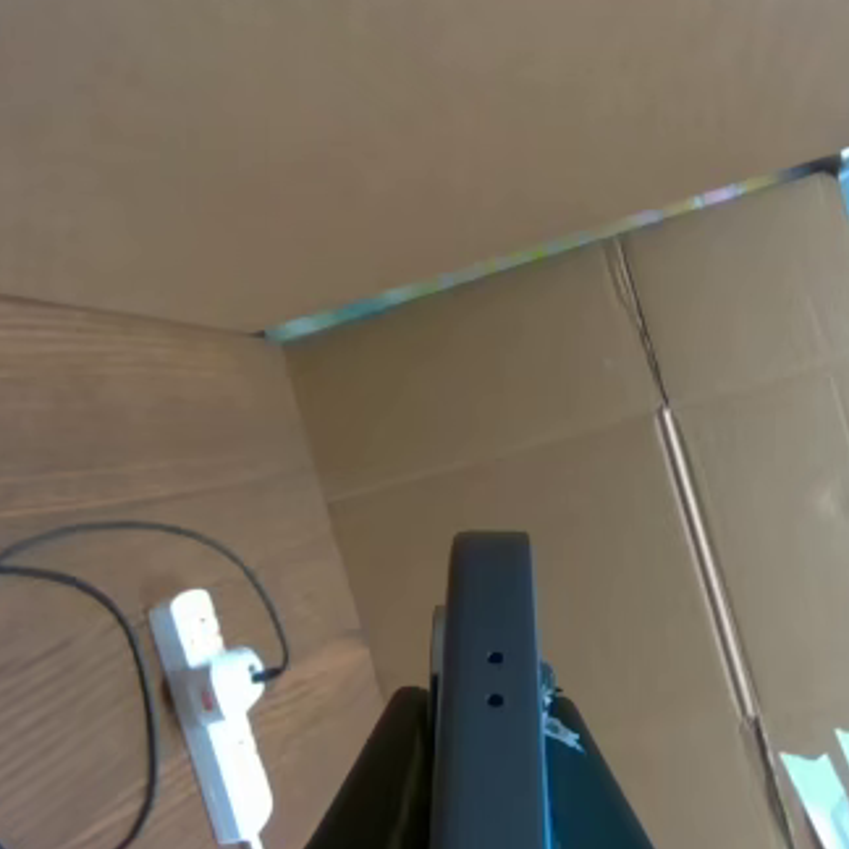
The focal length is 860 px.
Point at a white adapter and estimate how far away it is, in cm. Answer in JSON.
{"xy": [213, 669], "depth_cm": 67.6}
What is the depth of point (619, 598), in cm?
101.3
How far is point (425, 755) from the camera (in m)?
0.077
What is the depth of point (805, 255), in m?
0.961
